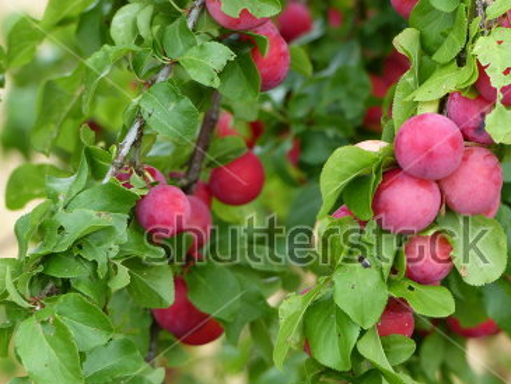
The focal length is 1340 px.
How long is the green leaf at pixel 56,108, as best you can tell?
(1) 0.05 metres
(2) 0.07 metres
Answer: (1)
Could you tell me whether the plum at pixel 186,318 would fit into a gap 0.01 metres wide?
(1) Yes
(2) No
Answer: (2)
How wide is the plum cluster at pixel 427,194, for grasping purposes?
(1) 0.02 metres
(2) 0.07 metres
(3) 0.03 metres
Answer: (2)
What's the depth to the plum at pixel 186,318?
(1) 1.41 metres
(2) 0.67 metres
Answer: (2)
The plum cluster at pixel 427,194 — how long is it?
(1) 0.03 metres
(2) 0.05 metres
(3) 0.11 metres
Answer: (3)
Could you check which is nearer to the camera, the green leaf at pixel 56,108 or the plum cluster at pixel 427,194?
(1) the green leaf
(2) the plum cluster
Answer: (2)
